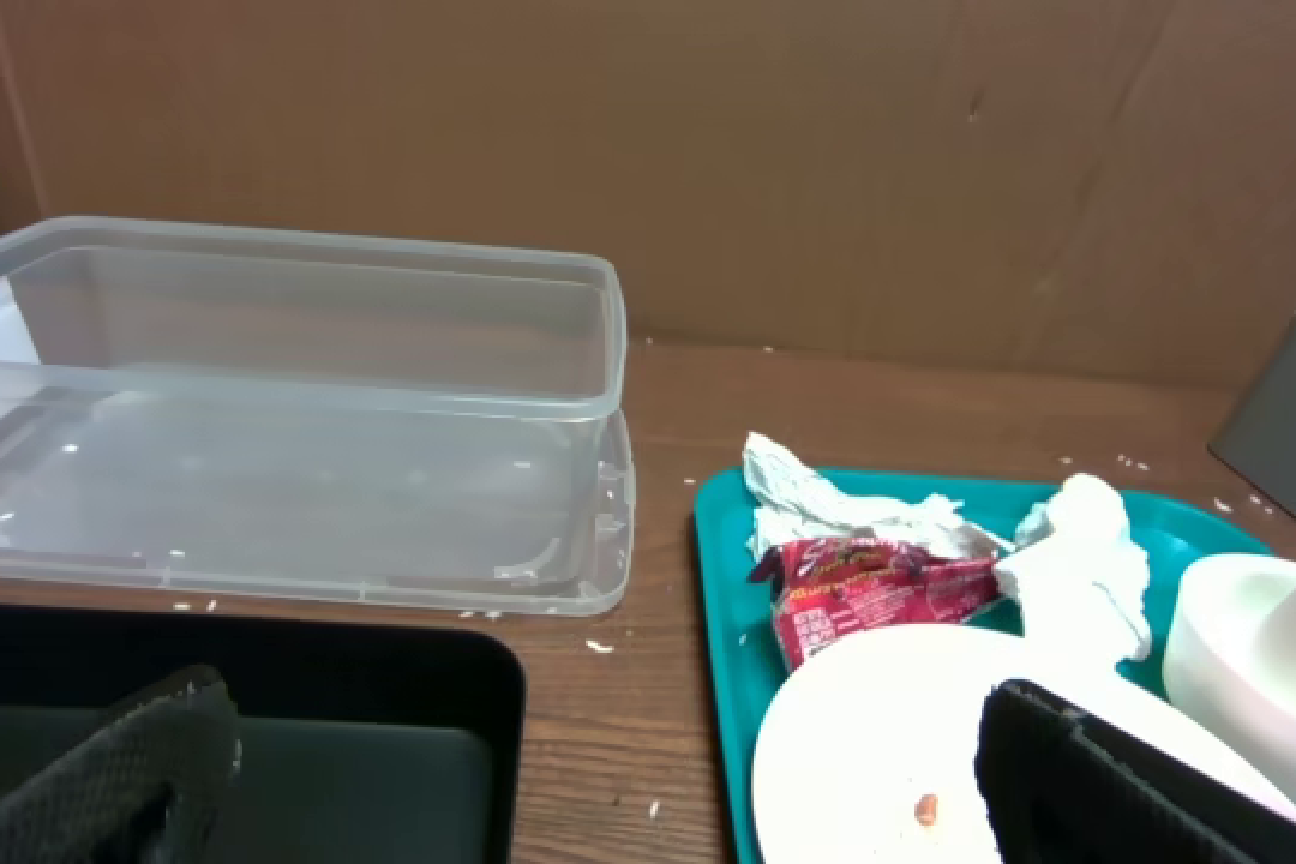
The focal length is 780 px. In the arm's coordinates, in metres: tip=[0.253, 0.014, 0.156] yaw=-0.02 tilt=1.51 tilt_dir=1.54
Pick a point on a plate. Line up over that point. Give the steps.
Plate: at (872, 723)
Where the gripper would land: below the picture
Gap right in the picture: about 0.113 m
Gap up in the picture: about 0.129 m
Picture right, in the arm's axes = (cos(yaw), sin(yaw)) = (cos(-0.02), sin(-0.02)) = (1.000, -0.020)
Picture up, in the arm's axes = (-sin(yaw), cos(yaw)) = (0.020, 1.000)
Move = gap right * picture right + gap up * picture up = 0.113 * (1.000, -0.020) + 0.129 * (0.020, 1.000) = (0.116, 0.127) m
Target = tip + move = (0.253, 0.014) + (0.116, 0.127) = (0.369, 0.141) m
Distance to move = sqrt(0.116^2 + 0.127^2) = 0.172 m
Lined up before moving (within 0.02 m)? 0.172 >= 0.02, so no
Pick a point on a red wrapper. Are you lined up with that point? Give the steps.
Red wrapper: at (855, 584)
Where the gripper would land: below the picture
Gap right in the picture: about 0.120 m
Gap up in the picture: about 0.191 m
Picture right, in the arm's axes = (cos(yaw), sin(yaw)) = (cos(-0.02), sin(-0.02)) = (1.000, -0.020)
Picture up, in the arm's axes = (-sin(yaw), cos(yaw)) = (0.020, 1.000)
Move = gap right * picture right + gap up * picture up = 0.120 * (1.000, -0.020) + 0.191 * (0.020, 1.000) = (0.124, 0.189) m
Target = tip + move = (0.253, 0.014) + (0.124, 0.189) = (0.377, 0.203) m
Distance to move = sqrt(0.124^2 + 0.189^2) = 0.226 m
Lined up (within 0.02 m)? 0.226 >= 0.02, so no
